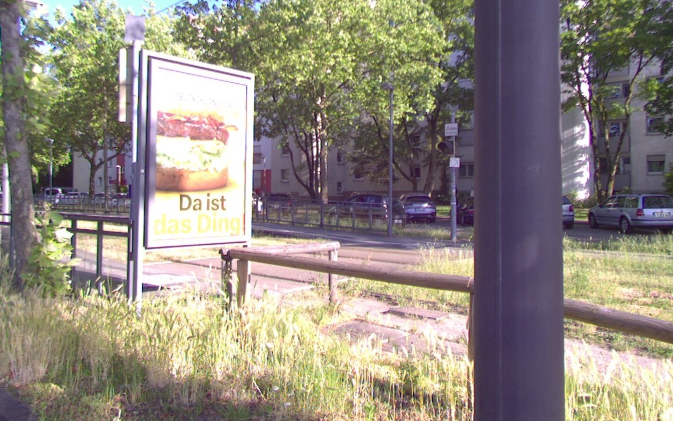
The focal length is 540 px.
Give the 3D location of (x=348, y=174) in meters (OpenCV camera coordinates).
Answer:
(1.18, -3.50, 53.40)

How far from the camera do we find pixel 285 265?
34.2 ft

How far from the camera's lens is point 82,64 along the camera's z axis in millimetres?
28000

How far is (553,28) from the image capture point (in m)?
1.91

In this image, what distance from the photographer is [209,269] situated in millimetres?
9563

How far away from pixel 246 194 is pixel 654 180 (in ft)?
131

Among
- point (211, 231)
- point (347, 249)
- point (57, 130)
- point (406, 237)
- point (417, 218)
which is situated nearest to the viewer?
point (211, 231)

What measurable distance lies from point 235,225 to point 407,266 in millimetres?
4868

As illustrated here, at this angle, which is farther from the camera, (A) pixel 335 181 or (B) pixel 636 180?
(A) pixel 335 181

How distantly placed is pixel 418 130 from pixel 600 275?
40.7 meters

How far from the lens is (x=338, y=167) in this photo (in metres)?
53.2

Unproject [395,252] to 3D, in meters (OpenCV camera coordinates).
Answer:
(1.39, 0.95, 12.90)

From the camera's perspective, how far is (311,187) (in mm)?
44093

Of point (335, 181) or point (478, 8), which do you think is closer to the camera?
point (478, 8)

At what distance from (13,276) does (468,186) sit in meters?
42.1

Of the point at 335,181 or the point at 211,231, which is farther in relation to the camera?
the point at 335,181

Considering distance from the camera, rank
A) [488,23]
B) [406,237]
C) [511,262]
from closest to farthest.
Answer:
[488,23] < [511,262] < [406,237]

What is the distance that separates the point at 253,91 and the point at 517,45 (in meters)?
4.67

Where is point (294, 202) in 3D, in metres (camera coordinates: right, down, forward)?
(-1.53, -0.28, 19.35)

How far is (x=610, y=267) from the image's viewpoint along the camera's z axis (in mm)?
10029

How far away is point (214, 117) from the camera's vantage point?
583 centimetres

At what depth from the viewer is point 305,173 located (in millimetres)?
51230

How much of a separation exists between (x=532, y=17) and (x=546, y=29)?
0.21ft
